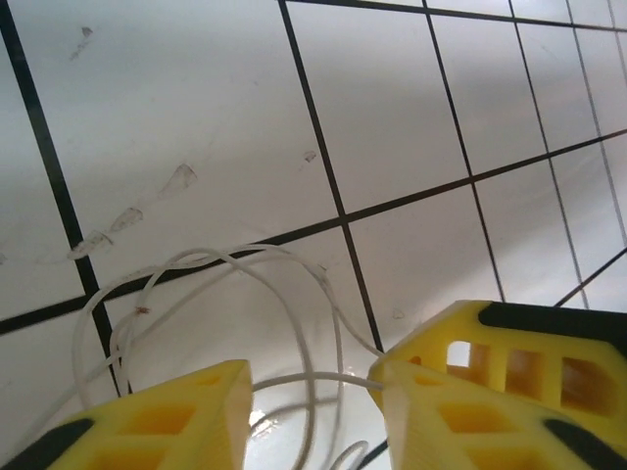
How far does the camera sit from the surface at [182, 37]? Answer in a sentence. From where the picture was taken, the surface at [182, 37] is about 139 millimetres away.
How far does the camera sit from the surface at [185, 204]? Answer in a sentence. From where the picture was taken, the surface at [185, 204] is about 134 millimetres away.
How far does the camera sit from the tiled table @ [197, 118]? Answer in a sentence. From where the picture was taken, the tiled table @ [197, 118] is about 139 millimetres away.
